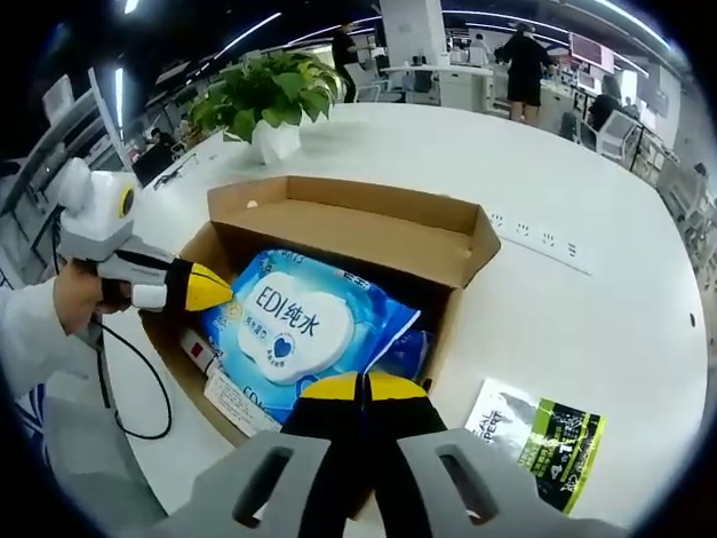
In camera coordinates, the spot at (514,305) has a depth of 21.5 centimeters.
Between the spot at (514,305) and the spot at (398,313), the distance is 16.4 centimeters.
Measured point to point, the spot at (310,121) and the spot at (528,353) are 94.0 centimeters apart.
Depth-wise, of the spot at (398,313) and the spot at (528,353), the nearer is the spot at (398,313).
The depth of the spot at (268,356) is 15.1 centimeters.
The segment joining the spot at (374,339) and the spot at (416,353) has a length of 4.3 centimeters.
The range from the camera to the spot at (416,353) is 15.2 centimeters.
Of the spot at (310,121) and the spot at (374,339), the one sitting further away is the spot at (310,121).
